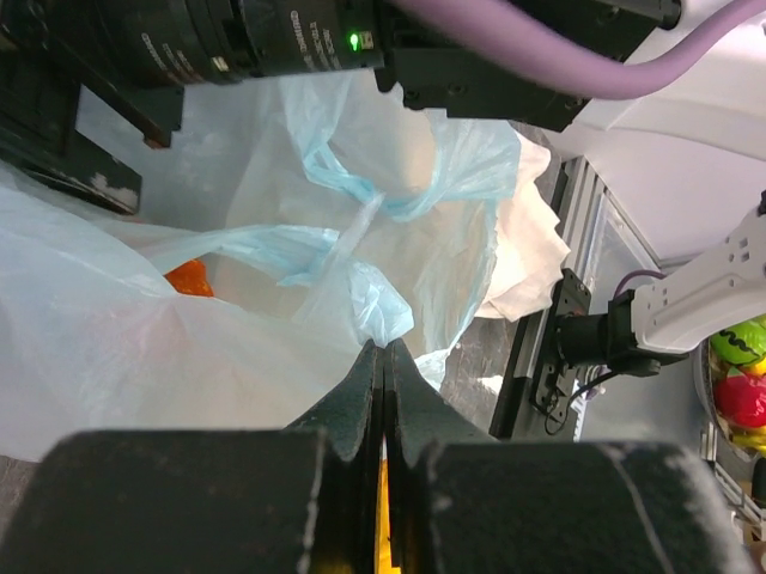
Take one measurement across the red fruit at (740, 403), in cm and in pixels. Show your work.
True span ≈ 8.6 cm
Edge pixels: (740, 372), (740, 426)
Span in the image = 426 − 372 = 54 px
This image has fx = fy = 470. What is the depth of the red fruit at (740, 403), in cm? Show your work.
Depth = focal length × true span / span in the image = 470 × 8.6 / 54 = 74.9 cm
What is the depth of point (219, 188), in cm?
32.8
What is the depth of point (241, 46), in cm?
17.1
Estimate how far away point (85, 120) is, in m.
0.29
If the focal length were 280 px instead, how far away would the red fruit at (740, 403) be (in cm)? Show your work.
Depth = focal length × true span / span in the image = 280 × 8.6 / 54 = 44.6 cm
